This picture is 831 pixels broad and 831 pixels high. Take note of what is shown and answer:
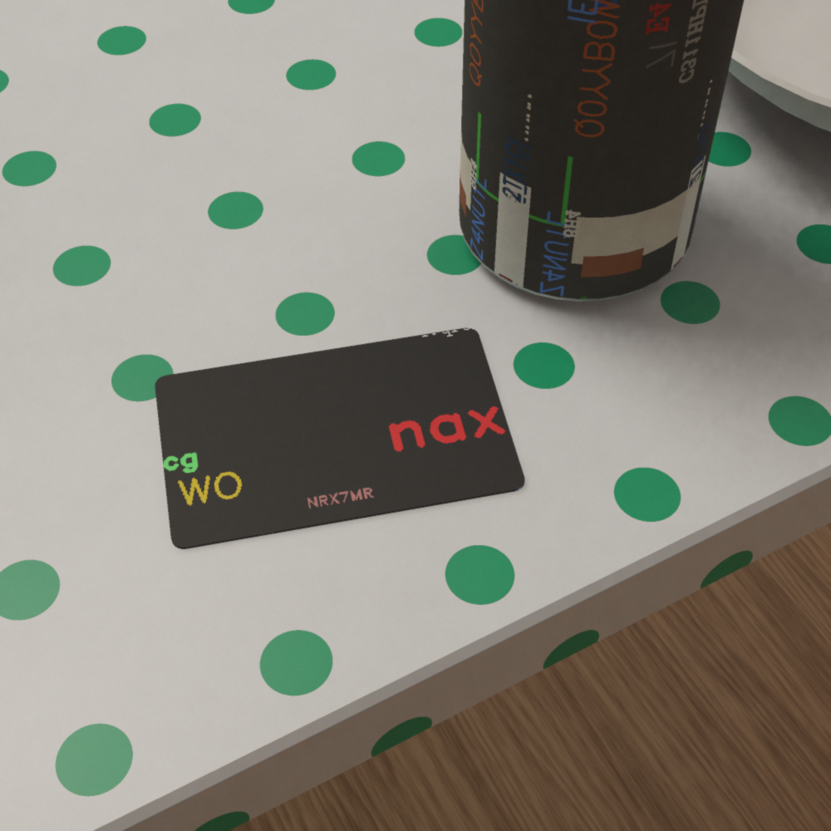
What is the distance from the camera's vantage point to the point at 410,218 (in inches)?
14.68

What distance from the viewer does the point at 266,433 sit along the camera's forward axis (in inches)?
12.73

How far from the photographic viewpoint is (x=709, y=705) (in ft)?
4.065

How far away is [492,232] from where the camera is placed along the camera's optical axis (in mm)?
342

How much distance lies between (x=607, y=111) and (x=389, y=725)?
5.86 inches

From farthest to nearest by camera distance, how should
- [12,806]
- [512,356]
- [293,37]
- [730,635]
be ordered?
[730,635]
[293,37]
[512,356]
[12,806]

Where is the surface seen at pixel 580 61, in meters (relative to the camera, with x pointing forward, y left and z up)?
(0.287, -0.037, 0.079)

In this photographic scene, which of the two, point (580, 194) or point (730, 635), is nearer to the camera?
point (580, 194)

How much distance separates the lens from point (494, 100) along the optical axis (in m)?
0.310

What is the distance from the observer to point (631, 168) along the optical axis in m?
0.311

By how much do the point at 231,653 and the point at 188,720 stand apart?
0.018 meters

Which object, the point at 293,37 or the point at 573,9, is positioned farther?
the point at 293,37

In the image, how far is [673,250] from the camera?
0.345 meters

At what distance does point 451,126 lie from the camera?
39.8cm

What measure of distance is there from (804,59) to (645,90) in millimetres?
144

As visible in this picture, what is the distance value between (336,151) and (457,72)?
2.11 inches

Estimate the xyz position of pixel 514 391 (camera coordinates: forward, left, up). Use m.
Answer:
(0.332, -0.026, 0.006)
